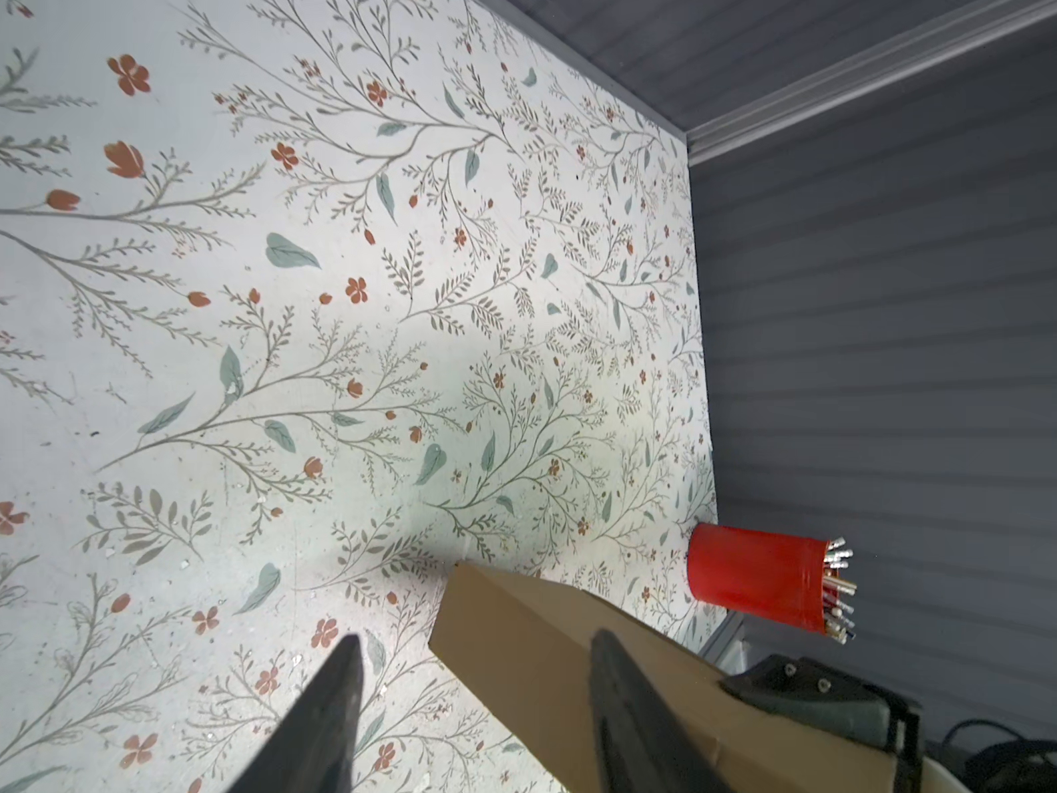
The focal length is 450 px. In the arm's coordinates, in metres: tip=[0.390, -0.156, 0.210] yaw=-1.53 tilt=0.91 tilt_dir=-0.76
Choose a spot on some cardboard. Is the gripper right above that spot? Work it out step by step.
Cardboard: pixel (517, 627)
Where the gripper would land: (218, 541)
Error right in the picture ≈ 0.115 m
Error up in the picture ≈ -0.042 m
Picture right, in the arm's axes = (cos(yaw), sin(yaw)) = (cos(-1.53), sin(-1.53)) = (0.041, -0.999)
Picture up, in the arm's axes = (-sin(yaw), cos(yaw)) = (0.999, 0.041)
Move = error right * picture right + error up * picture up = 0.115 * (0.041, -0.999) + (-0.042) * (0.999, 0.041) = (-0.037, -0.117) m
Goal = tip + move = (0.390, -0.156) + (-0.037, -0.117) = (0.353, -0.273) m
Distance to move = sqrt((-0.037)^2 + (-0.117)^2) = 0.123 m
Lined up (within 0.02 m)? 0.123 >= 0.02, so no
